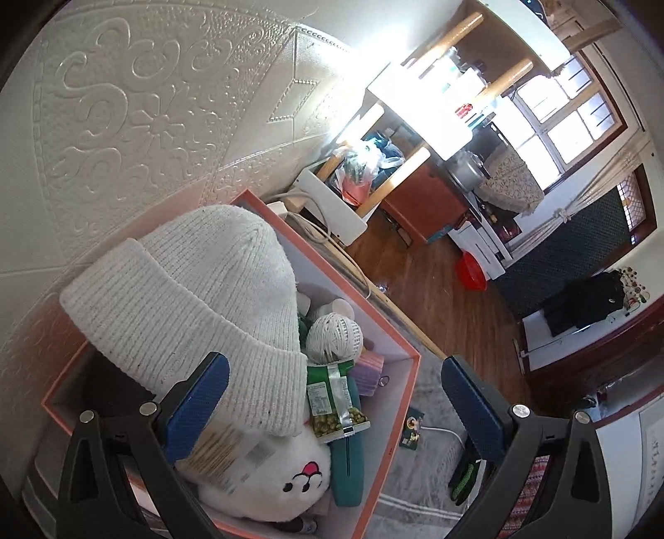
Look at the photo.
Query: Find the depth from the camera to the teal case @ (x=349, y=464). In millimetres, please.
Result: It's roughly 208 mm from the lens.
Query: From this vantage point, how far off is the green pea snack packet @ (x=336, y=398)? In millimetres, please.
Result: The green pea snack packet @ (x=336, y=398) sits about 225 mm away.
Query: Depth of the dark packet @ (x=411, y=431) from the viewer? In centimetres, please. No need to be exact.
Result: Roughly 41 cm from the viewpoint.
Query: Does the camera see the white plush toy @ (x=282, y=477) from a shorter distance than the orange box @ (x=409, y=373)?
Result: yep
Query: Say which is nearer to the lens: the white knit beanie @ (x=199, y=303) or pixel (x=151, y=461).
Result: That's pixel (x=151, y=461).
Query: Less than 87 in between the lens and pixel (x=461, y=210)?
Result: yep
